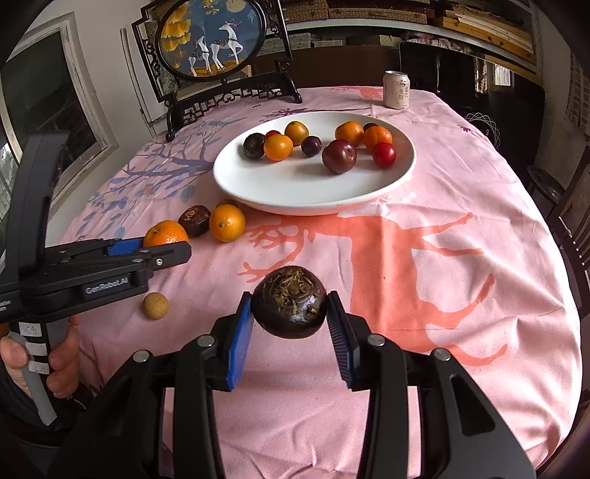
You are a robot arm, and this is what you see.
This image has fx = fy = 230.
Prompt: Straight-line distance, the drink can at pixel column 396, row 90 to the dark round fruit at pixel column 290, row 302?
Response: Approximately 51.1 centimetres.

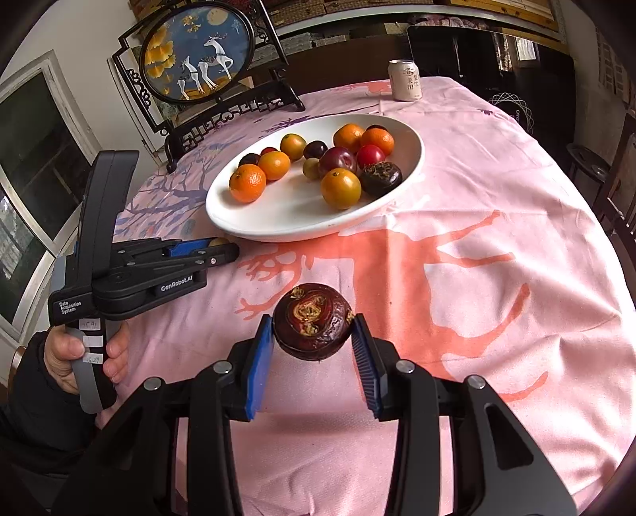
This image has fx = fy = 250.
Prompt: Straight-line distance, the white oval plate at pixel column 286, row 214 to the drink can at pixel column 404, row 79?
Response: Approximately 38.9 centimetres.

